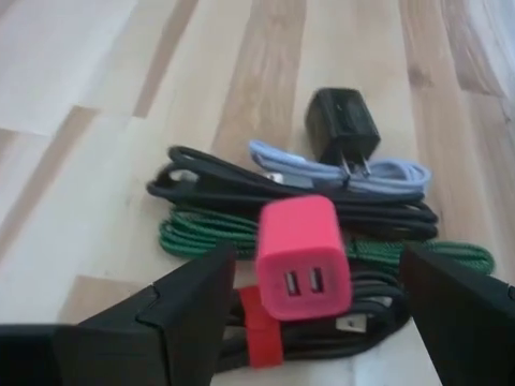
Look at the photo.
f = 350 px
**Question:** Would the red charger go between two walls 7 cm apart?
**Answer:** yes

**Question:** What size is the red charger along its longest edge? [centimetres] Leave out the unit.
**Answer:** 4.9

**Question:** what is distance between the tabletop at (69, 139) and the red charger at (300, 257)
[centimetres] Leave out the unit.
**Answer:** 16.0

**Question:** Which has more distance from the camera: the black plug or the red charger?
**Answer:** black plug

